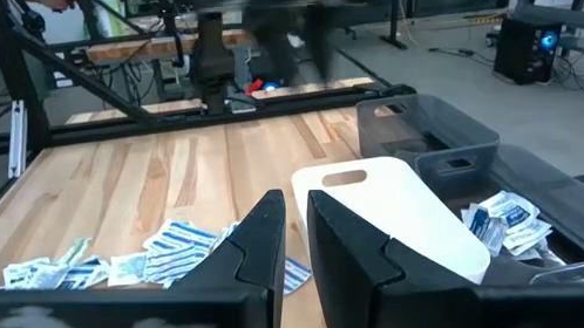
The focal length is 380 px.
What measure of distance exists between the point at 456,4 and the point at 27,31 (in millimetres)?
5026

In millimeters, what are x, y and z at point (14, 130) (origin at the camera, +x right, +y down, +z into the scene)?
(-515, -61, 669)

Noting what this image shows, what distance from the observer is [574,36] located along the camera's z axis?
321.1 centimetres

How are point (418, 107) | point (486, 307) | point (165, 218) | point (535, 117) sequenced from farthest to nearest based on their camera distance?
point (535, 117) → point (418, 107) → point (165, 218) → point (486, 307)

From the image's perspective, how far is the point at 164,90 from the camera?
2651 millimetres

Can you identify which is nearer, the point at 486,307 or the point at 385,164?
the point at 486,307

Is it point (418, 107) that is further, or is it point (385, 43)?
point (385, 43)

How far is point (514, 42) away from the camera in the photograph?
3262mm

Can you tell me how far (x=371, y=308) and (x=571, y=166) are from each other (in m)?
2.560

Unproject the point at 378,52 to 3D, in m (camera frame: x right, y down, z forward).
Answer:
(1.000, -1.312, 4.474)

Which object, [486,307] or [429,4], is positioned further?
[429,4]

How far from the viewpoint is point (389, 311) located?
0.057 meters

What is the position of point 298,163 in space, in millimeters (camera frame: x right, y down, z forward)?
(9, -2, 635)

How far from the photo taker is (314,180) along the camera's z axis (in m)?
0.457

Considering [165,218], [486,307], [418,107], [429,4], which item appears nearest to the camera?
[486,307]

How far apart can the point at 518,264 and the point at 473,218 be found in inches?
5.13

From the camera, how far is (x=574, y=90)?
3.094 metres

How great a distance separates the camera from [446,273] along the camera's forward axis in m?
0.065

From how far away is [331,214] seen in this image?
3.50 inches

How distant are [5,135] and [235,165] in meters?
0.520

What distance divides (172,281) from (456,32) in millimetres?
5166

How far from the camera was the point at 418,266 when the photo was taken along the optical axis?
67 millimetres

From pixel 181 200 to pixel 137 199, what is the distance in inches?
2.70
